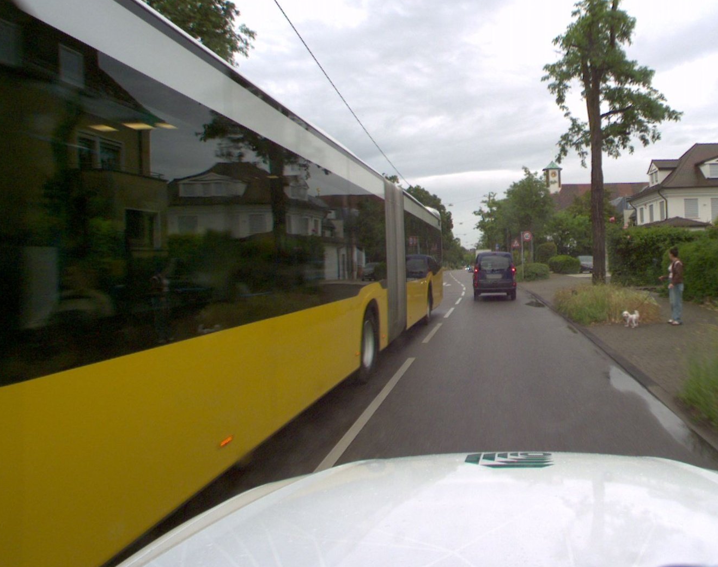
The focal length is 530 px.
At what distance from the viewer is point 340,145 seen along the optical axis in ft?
20.0

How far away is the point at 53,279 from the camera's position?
11.7ft

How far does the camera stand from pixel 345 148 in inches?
245

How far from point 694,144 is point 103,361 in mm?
45062

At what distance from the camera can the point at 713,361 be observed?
431 cm

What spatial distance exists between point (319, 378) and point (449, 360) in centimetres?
330

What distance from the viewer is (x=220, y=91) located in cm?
350

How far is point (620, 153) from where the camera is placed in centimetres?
1603

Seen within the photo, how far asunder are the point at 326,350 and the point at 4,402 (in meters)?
3.32

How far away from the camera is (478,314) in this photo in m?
14.5

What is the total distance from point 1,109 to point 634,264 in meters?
23.9

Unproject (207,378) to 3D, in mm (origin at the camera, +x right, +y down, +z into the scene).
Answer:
(-786, 517, 3351)

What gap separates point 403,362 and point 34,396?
243 inches

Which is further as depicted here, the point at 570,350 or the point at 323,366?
the point at 570,350

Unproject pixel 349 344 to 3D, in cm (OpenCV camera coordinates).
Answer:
(-3, 65, 606)

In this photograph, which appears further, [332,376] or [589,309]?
[589,309]

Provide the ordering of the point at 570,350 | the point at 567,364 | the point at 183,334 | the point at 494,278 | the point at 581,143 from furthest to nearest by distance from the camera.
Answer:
1. the point at 494,278
2. the point at 581,143
3. the point at 570,350
4. the point at 567,364
5. the point at 183,334

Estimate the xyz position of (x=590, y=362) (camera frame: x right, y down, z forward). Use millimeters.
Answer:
(3299, 1140, 7028)

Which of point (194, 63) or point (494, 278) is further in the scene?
point (494, 278)

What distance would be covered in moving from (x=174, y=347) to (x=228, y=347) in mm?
582

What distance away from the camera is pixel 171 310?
13.5ft

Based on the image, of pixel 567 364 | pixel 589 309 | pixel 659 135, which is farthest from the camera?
pixel 659 135

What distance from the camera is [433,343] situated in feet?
31.7
